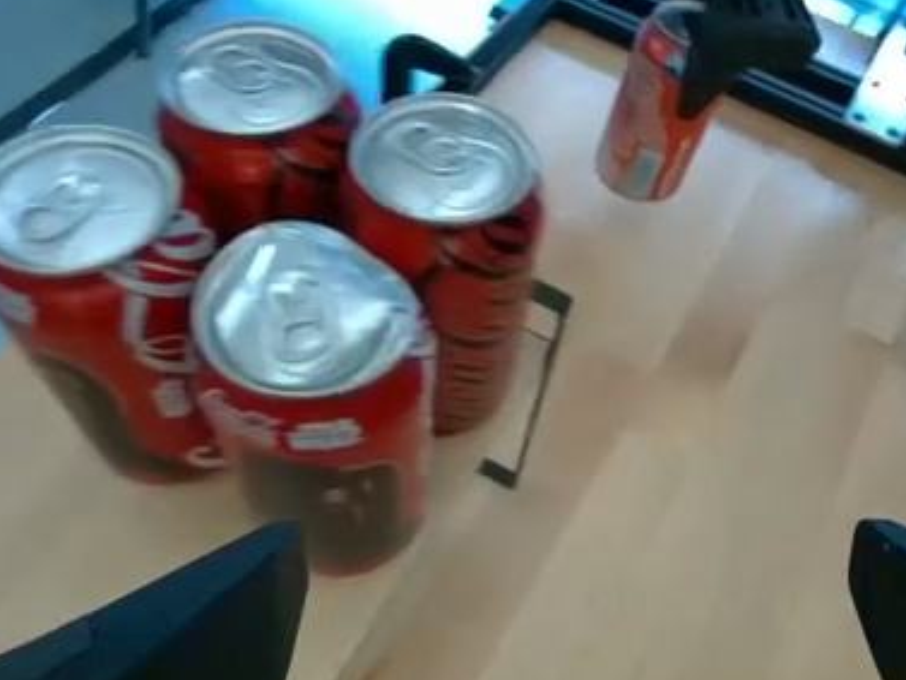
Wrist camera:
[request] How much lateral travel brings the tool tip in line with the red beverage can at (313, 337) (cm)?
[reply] For the red beverage can at (313, 337): 5.5 cm to the left.
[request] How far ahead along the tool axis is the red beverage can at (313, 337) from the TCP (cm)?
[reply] Roughly 8.6 cm ahead of the tips.
